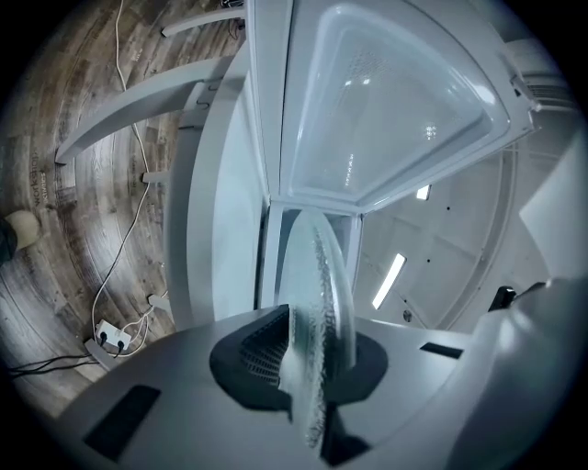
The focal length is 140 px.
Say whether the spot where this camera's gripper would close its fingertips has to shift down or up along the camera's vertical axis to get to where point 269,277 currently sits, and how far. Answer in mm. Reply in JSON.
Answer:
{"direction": "down", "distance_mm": 43}

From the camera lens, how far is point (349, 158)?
0.157m

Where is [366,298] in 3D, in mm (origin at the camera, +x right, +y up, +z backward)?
(2144, -1883, -3677)

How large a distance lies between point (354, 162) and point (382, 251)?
413.1 centimetres

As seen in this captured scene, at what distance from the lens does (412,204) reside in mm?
2642

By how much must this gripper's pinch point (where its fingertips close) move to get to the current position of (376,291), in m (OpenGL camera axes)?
(2.263, -1.490, -3.270)

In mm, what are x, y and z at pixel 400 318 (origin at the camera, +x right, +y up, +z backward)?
(2375, -1850, -2401)

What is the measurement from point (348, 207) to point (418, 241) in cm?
333.4

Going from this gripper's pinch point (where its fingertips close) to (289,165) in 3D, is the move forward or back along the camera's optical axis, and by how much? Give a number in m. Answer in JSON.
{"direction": "forward", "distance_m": 0.069}

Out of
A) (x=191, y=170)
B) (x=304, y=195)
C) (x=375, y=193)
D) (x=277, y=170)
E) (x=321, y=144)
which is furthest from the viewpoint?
(x=304, y=195)

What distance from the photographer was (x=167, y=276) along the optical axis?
0.349 ft

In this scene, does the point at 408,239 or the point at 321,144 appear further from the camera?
the point at 408,239

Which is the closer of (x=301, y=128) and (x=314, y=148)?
(x=301, y=128)

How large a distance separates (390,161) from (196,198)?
213mm

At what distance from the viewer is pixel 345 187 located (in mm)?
234

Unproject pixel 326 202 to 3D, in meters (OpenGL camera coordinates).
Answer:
(0.068, 0.071, -0.283)

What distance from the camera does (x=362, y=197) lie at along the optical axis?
25.6 cm

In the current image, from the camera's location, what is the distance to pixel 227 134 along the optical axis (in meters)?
0.088

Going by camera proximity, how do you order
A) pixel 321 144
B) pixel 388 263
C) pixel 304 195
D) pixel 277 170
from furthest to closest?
pixel 388 263 → pixel 304 195 → pixel 277 170 → pixel 321 144

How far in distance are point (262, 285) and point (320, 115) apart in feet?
1.059

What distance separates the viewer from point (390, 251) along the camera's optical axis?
319.7 centimetres

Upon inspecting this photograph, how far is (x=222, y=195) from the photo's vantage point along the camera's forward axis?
0.346ft

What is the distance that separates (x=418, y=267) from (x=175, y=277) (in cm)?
357.7

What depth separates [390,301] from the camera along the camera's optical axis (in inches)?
109.95

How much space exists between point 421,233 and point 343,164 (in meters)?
3.436

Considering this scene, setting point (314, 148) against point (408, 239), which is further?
point (408, 239)

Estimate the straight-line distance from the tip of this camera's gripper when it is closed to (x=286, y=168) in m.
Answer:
0.169
